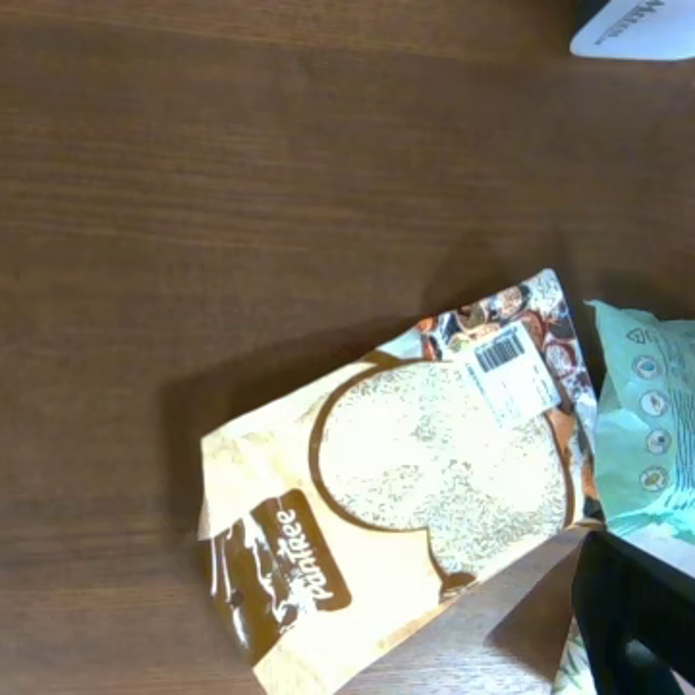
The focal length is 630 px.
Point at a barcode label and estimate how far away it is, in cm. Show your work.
Pixel: (495, 354)
Edges: (478, 361), (520, 341)
Size in pixels = sqrt((520 - 478)**2 + (361 - 341)**2) = 47 px
Real size ~ 2.4 cm
Distance = focal length * real size / size in pixels = 630 * 2.4 / 47 = 32.2 cm
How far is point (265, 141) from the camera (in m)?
0.323
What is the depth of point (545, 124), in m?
0.346
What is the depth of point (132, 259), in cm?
31.6
